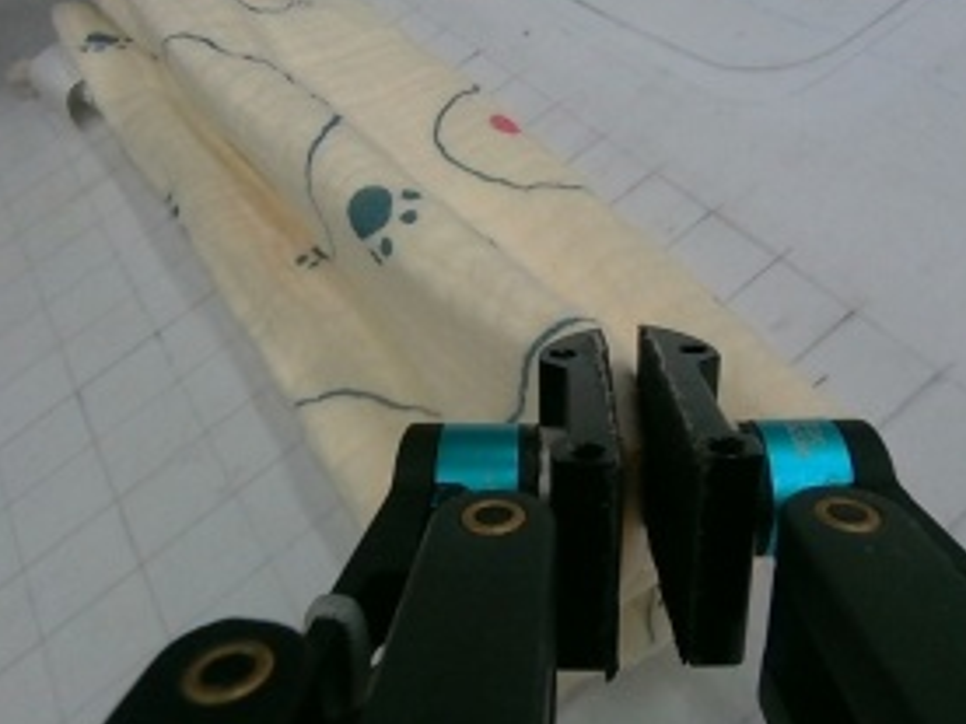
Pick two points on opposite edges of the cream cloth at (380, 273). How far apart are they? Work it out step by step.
True span ≈ 8.3 cm
Edge pixels: (282, 383), (515, 123)
Apparent span = sqrt((515 - 282)^2 + (383 - 123)^2) = 349 px
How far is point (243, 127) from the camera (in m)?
0.190
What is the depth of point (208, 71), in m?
0.206
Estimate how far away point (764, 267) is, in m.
0.157
